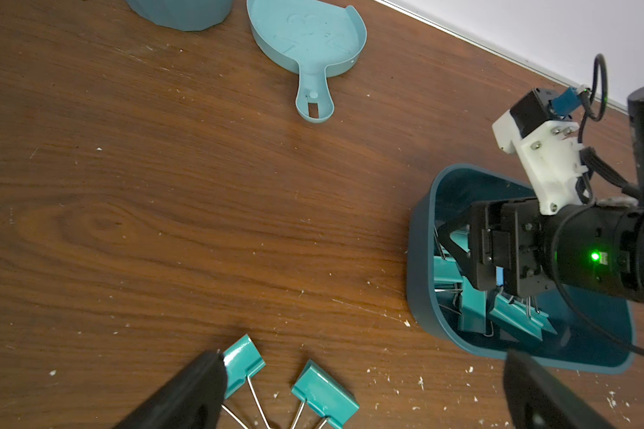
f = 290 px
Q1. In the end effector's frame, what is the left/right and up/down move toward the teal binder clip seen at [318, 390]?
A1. 3.4 centimetres to the left, then 15.4 centimetres down

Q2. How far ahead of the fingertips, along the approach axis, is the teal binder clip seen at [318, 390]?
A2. 7.8 centimetres

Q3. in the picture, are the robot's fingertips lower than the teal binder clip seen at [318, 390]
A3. no

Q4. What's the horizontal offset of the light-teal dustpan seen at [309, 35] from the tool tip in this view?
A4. 6.3 centimetres to the left

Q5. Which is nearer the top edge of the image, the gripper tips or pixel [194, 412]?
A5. the gripper tips

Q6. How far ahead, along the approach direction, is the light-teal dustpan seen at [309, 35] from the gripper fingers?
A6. 34.1 centimetres

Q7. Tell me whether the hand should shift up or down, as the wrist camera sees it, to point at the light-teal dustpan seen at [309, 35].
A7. up

